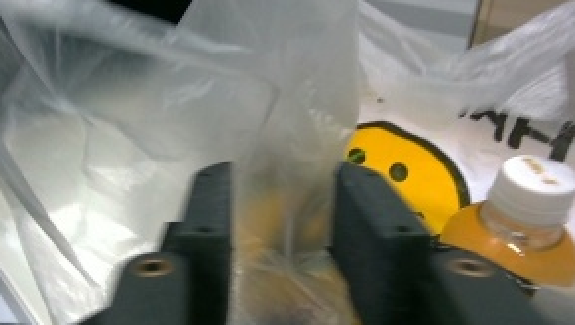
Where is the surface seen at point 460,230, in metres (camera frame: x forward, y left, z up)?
(0.217, -0.084, -0.033)

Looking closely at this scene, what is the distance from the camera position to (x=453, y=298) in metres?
0.069

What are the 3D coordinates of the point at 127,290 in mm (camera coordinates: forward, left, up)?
(66, 26, -21)

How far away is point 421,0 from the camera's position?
1.506m

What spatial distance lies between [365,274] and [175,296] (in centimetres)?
4.3

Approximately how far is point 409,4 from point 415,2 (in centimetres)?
2.3

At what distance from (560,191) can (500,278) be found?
136mm

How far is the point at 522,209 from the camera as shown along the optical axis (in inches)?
7.64

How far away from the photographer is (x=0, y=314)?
0.317 m

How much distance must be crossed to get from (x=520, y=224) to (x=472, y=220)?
2.2cm

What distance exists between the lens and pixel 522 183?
192 millimetres

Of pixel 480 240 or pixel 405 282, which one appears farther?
pixel 480 240

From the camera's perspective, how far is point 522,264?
19.9cm

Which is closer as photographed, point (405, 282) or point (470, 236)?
point (405, 282)

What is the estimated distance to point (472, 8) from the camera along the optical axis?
4.666 feet

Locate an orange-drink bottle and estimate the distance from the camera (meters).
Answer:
[524,230], 0.199 meters

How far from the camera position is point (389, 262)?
0.084 meters
